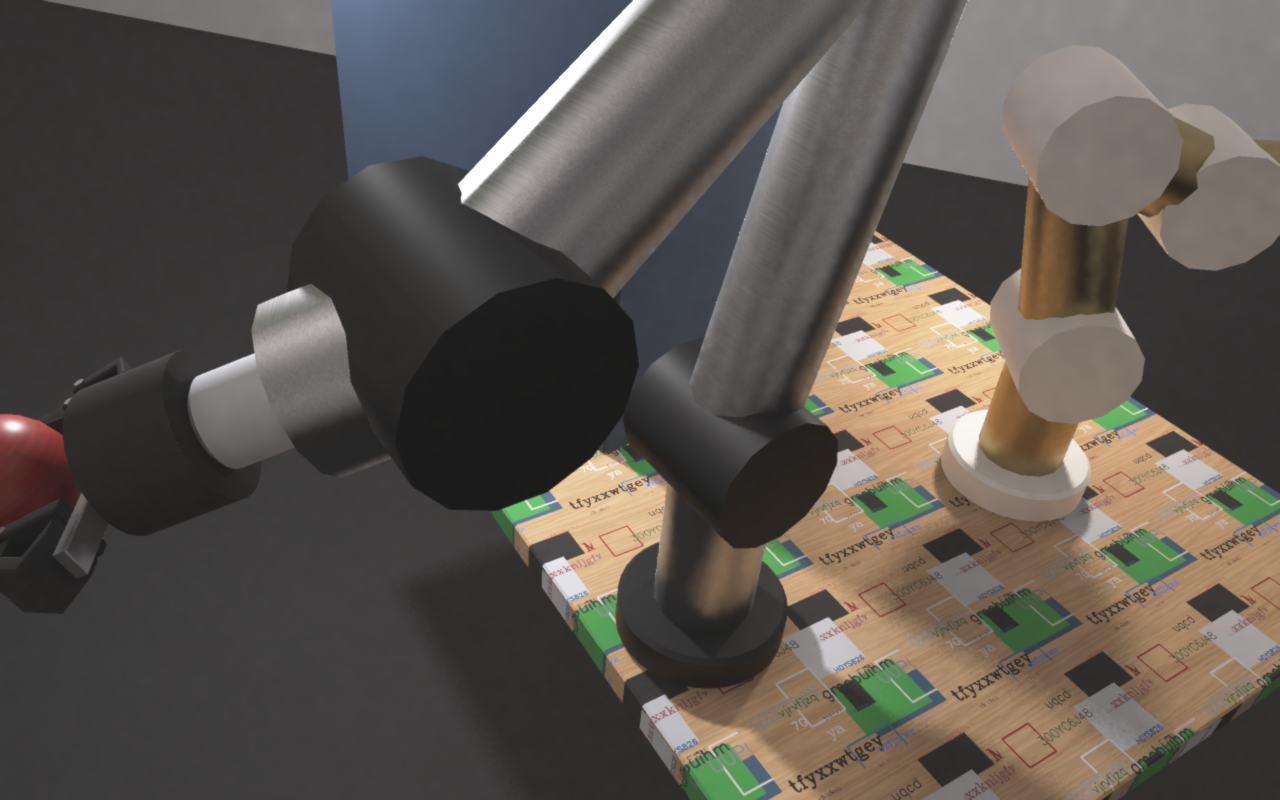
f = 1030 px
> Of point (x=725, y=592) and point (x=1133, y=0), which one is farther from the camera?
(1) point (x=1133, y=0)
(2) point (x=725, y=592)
(1)
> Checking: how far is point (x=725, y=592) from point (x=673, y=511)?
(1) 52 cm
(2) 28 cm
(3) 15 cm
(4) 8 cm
(4)
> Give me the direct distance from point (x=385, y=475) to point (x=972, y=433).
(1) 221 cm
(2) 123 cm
(2)
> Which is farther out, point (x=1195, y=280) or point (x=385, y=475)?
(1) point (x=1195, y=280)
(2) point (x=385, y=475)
(1)
